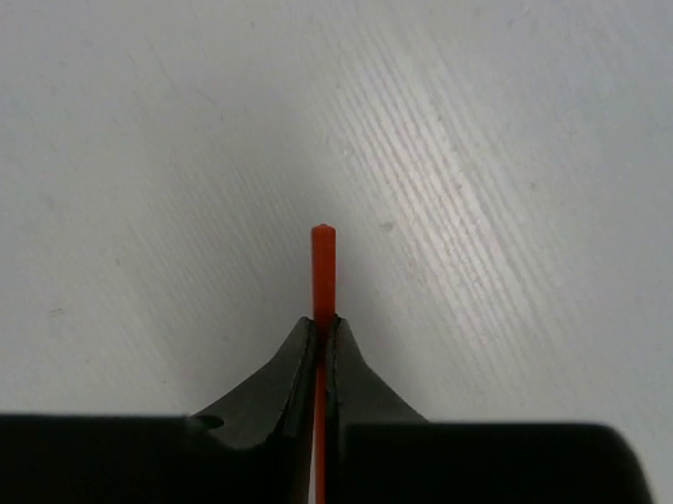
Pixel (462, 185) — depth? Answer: 21.5cm
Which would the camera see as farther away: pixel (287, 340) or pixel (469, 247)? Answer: Pixel (469, 247)
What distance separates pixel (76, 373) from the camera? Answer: 22.9cm
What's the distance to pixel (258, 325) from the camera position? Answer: 22.3cm
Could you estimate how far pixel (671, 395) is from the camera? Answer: 21.2cm
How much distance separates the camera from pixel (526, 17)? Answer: 21.0cm
